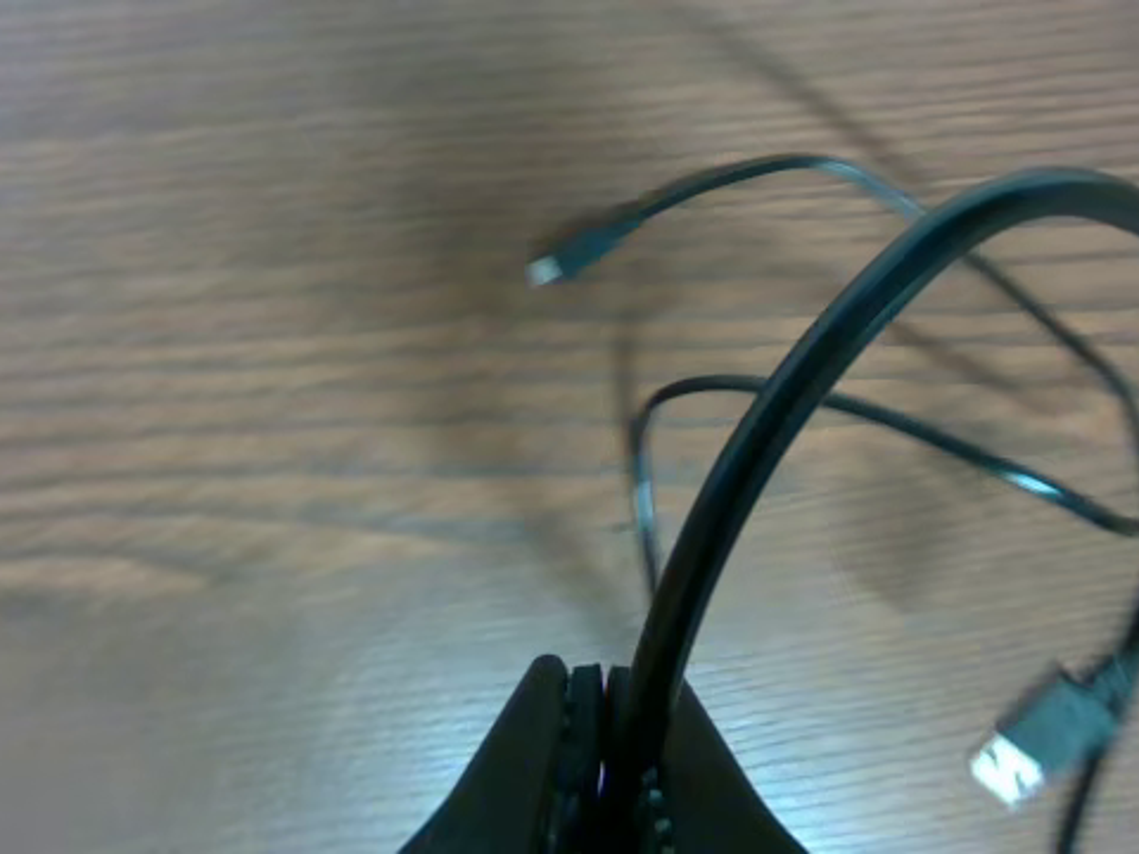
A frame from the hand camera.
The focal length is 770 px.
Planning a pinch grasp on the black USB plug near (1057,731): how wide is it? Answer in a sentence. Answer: To grasp the black USB plug near (1057,731), the gripper must open about 0.025 metres.
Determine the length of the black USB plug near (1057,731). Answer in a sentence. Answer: The object referred to as the black USB plug near (1057,731) is roughly 0.045 metres long.
